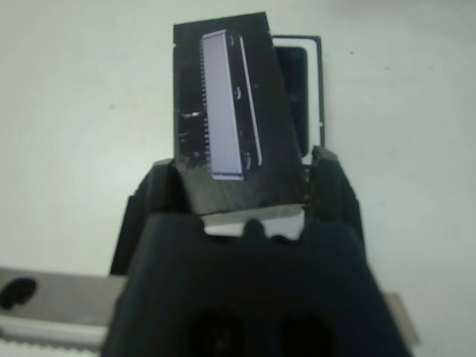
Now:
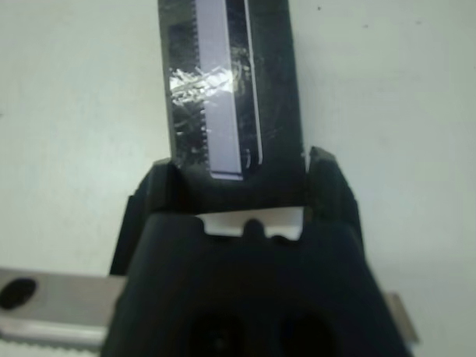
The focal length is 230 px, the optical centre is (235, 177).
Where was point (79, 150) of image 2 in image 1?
[166, 135]
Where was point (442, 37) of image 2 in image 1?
[449, 80]
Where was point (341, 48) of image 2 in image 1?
[365, 82]
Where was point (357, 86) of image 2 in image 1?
[375, 111]
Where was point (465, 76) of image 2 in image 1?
[465, 111]
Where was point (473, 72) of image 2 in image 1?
[472, 109]
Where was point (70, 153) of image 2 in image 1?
[159, 136]
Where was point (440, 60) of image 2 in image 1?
[445, 97]
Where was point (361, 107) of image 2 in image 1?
[377, 126]
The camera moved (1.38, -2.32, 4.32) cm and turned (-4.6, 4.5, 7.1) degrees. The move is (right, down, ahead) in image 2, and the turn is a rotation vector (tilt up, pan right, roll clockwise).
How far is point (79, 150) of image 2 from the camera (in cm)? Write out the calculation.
Match in image 1: (166, 135)
Lens distortion: small
With the camera's turn undone = (166, 135) rotated by (4.6, -4.5, -7.1) degrees = (138, 125)
Shift in x = 138 - 79 = 59 px
Pixels from centre = 138 - 235 = -97 px
Depth = (focal length * move right - pixels from centre * move ahead) / shift = (230 * 1.38 - (-97) * 4.32) / 59 = (317.4 - (-419.04)) / 59 = 736.44 / 59 = 12.5 cm
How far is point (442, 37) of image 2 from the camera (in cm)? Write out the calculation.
Match in image 1: (449, 80)
Lens distortion: too large to triangulate
Depth ≈ 14.0 cm
